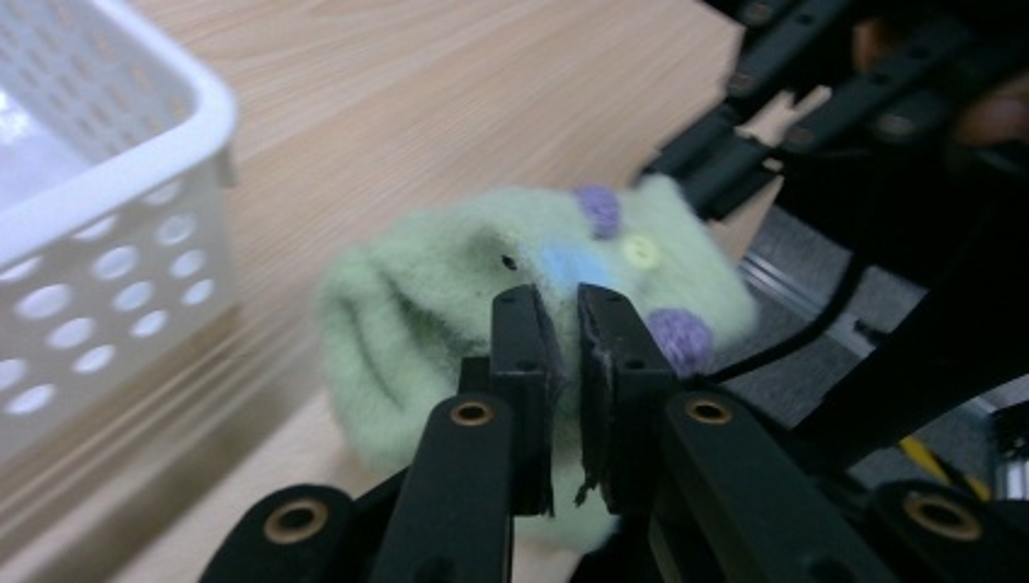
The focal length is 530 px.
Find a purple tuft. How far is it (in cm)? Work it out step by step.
Location: (680, 331)
Endpoints: (665, 309), (703, 366)
Span in the image = √((703 - 665)² + (366 - 309)²) = 69 px
Real span ≈ 1.4 cm
Depth = focal length × real span / span in the image = 530 × 1.4 / 69 = 10.8 cm
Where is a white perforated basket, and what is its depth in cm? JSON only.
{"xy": [115, 110], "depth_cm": 14.8}
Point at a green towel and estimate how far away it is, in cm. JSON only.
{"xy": [452, 241], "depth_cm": 11.1}
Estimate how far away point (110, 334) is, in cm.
13.3
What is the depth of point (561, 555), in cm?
16.3
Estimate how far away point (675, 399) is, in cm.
7.1
